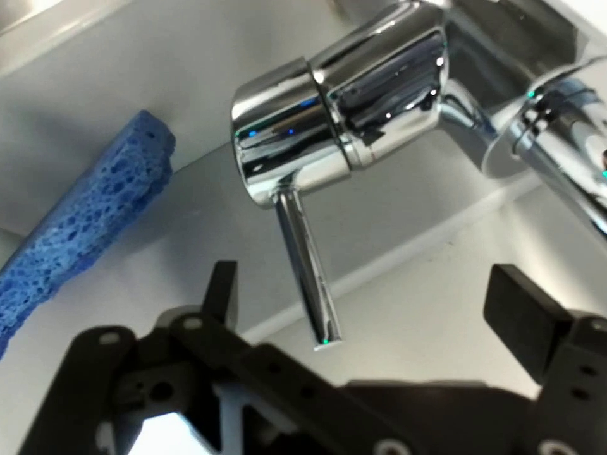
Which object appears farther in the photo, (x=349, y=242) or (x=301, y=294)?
(x=349, y=242)

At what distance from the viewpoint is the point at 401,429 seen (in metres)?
0.08

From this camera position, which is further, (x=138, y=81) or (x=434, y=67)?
(x=138, y=81)

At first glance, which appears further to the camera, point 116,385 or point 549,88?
point 549,88

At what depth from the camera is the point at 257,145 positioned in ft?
0.53

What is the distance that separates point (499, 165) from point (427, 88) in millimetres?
37

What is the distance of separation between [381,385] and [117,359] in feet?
0.18

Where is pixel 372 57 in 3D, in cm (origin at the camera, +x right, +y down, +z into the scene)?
(2.4, -5.9, 16.3)

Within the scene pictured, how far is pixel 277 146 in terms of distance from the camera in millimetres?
163

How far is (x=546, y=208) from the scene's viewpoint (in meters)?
0.23

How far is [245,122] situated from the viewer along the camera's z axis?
163 millimetres

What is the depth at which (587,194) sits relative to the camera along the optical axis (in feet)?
0.47

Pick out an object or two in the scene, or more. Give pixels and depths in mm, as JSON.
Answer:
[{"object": "lever", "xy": [308, 268], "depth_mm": 155}]

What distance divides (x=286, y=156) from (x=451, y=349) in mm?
123

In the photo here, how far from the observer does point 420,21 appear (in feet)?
0.54

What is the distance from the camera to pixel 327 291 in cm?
15.2

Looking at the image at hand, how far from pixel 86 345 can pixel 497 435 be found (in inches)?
3.34

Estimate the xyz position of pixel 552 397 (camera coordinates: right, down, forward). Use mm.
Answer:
(44, 30, 84)
